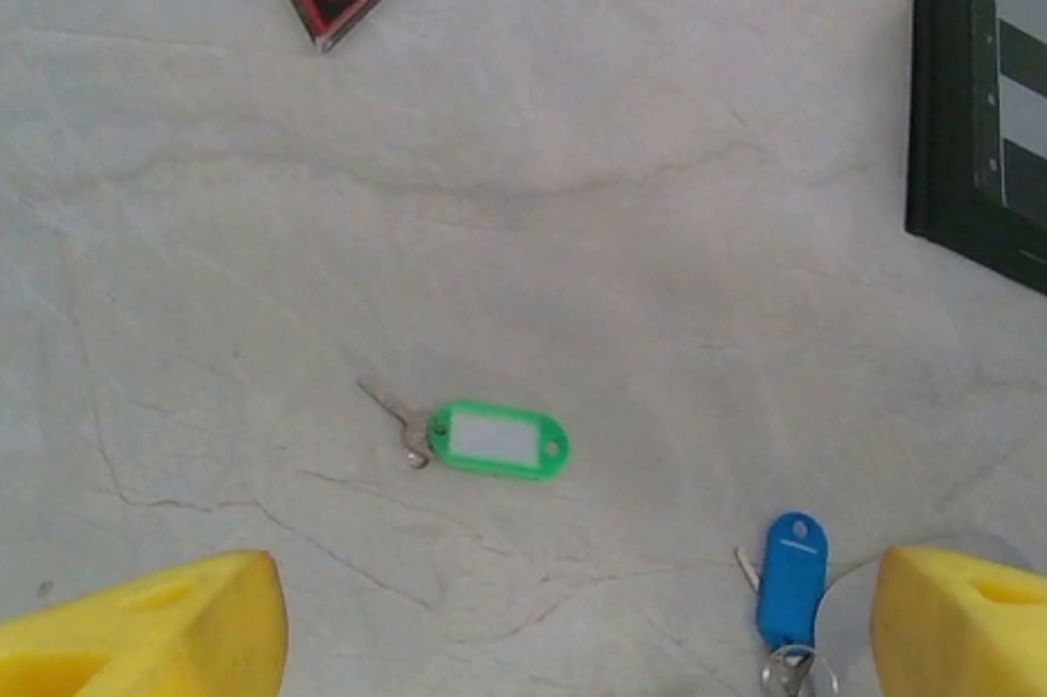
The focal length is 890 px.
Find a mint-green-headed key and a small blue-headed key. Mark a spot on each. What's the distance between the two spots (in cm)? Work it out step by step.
Mint-green-headed key: pixel (497, 440), depth ≈ 28.9 cm
Small blue-headed key: pixel (790, 567), depth ≈ 30.9 cm
Difference across the image ≈ 11.2 cm
Depth difference = 30.9 - 28.9 = 2.0 cm
Distance = √(difference across the image² + depth difference²) = √(11.2² + 2.0²) = 11.4 cm
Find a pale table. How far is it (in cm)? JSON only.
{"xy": [134, 307], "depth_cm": 26.7}
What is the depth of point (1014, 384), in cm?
39.4
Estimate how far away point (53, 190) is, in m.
0.27
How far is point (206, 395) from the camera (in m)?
0.26
